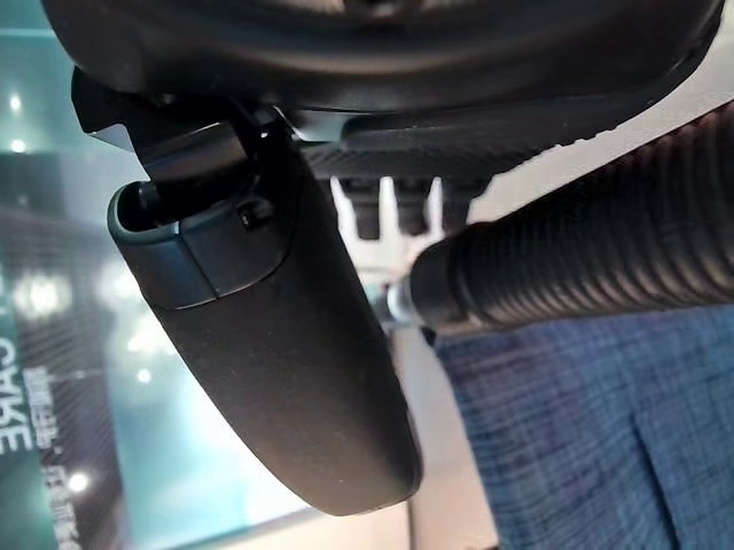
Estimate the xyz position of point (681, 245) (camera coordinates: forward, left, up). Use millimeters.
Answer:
(72, -66, 8)

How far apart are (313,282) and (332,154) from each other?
30mm

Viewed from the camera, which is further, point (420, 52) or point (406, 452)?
point (406, 452)

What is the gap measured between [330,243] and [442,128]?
29 millimetres

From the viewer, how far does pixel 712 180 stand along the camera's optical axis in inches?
2.59

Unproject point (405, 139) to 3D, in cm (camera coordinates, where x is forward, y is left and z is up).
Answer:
(6.2, -0.7, 2.6)

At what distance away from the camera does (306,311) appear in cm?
6.4

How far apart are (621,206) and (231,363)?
0.304 feet

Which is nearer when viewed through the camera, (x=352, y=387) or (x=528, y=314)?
(x=352, y=387)

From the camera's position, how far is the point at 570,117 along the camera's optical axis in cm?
5.9

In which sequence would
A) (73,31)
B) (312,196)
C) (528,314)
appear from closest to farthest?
(73,31)
(312,196)
(528,314)

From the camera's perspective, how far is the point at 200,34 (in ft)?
0.13

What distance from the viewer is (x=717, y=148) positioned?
65 mm

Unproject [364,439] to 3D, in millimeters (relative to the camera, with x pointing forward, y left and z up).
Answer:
(79, 0, -35)

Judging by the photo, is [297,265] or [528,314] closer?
[297,265]

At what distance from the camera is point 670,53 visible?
1.86 inches

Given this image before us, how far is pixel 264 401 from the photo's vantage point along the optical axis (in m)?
0.07

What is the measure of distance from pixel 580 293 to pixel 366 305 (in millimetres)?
59

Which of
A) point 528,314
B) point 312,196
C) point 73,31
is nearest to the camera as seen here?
point 73,31

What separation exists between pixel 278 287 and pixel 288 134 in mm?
27

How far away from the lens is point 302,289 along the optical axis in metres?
0.06

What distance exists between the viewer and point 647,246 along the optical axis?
7.7 centimetres

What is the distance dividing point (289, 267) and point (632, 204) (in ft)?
0.25
